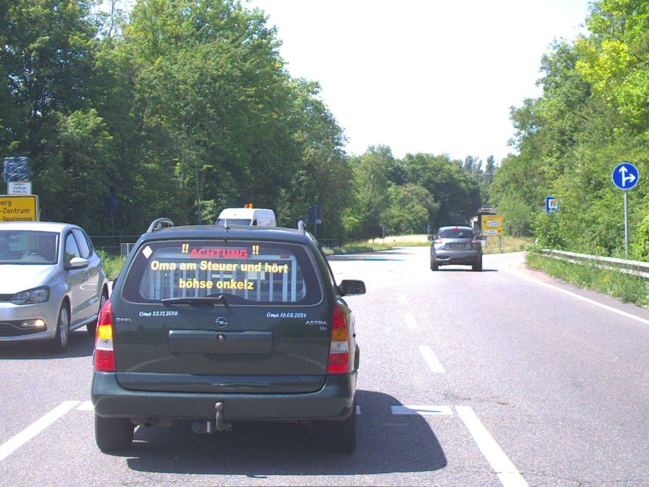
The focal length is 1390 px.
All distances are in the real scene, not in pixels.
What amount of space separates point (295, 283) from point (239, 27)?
70049mm

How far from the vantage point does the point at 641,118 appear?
148 ft

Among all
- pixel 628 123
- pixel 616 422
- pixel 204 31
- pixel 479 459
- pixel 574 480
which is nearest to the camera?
pixel 574 480

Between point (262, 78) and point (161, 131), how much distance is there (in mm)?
8725

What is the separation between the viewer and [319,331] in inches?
319

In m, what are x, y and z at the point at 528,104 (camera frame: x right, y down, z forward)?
(10.59, -7.14, 72.23)

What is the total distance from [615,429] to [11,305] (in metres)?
7.52

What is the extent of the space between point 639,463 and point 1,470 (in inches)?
156

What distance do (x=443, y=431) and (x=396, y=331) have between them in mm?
8725

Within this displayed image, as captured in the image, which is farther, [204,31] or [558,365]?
[204,31]

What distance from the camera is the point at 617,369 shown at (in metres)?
14.3

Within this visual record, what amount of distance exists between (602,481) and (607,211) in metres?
33.6

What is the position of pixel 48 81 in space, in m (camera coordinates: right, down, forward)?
(-12.80, -7.44, 64.30)

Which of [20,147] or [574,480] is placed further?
[20,147]

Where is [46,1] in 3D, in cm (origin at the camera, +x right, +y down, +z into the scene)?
(-1308, -1130, 6519)

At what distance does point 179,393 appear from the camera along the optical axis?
804cm

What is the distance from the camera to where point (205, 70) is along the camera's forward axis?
74.3 meters

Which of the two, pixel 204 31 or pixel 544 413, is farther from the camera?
pixel 204 31

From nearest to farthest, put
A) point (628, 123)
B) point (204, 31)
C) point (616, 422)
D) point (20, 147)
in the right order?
point (616, 422)
point (628, 123)
point (20, 147)
point (204, 31)

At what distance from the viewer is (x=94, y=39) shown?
2536 inches

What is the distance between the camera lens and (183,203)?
2898 inches

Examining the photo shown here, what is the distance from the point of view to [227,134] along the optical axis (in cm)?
7389

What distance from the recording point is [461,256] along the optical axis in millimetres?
47070
